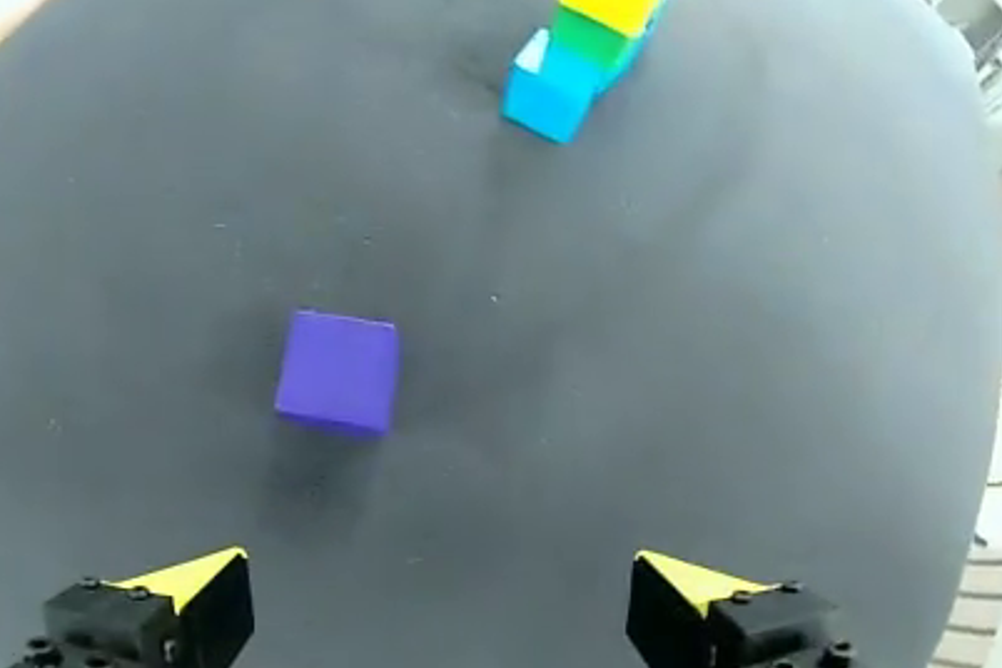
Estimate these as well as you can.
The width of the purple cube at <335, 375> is 3.3 centimetres.
